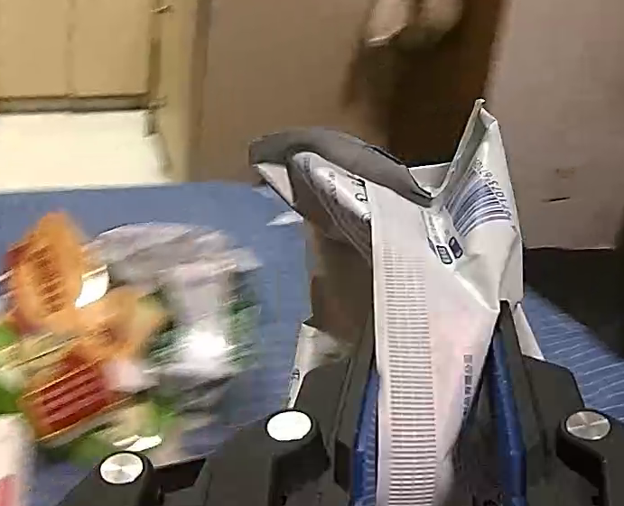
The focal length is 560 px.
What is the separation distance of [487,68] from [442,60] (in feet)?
0.44

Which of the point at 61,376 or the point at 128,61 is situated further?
the point at 128,61

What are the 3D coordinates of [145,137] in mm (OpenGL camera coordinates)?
(-741, 475, -2315)

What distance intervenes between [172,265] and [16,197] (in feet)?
0.85

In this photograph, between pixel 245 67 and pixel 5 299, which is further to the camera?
pixel 245 67

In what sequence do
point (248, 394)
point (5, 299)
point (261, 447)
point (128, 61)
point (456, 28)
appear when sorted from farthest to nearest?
point (128, 61) > point (456, 28) > point (5, 299) > point (248, 394) > point (261, 447)

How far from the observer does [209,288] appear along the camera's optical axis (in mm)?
374

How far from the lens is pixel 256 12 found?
1147 mm

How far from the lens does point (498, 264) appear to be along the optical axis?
0.379ft

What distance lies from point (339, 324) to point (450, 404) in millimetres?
39

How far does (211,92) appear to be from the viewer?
3.964 feet

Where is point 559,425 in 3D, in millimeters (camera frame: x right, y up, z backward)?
(36, -27, -76)

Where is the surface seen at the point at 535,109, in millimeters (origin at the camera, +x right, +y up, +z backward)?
(515, 331, -1177)

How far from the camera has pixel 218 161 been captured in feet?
4.21

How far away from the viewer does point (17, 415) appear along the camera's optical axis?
25.9cm

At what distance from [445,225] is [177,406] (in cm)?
21.8

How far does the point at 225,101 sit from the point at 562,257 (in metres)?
0.88

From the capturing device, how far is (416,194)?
0.451 feet

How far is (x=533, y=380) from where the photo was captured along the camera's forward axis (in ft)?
0.29

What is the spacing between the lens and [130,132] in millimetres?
2360

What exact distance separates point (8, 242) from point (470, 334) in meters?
0.47

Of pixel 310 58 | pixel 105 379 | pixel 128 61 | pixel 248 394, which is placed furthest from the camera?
pixel 128 61

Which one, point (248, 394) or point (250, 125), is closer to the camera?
point (248, 394)
